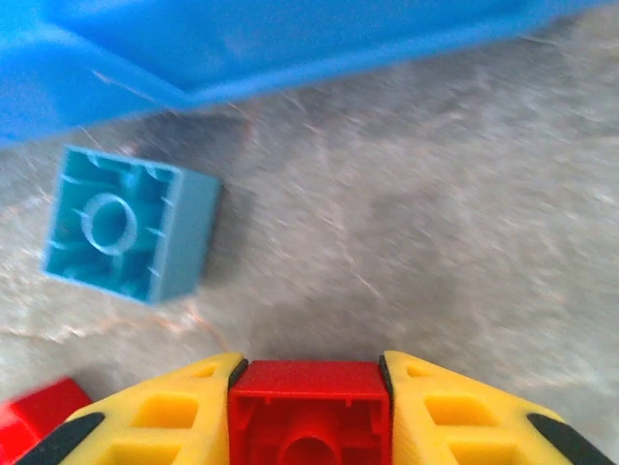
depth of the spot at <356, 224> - 3.8 inches
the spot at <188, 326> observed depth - 4.2 inches
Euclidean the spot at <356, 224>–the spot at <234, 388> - 1.9 inches
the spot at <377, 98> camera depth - 3.8 inches
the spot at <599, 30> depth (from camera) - 3.4 inches
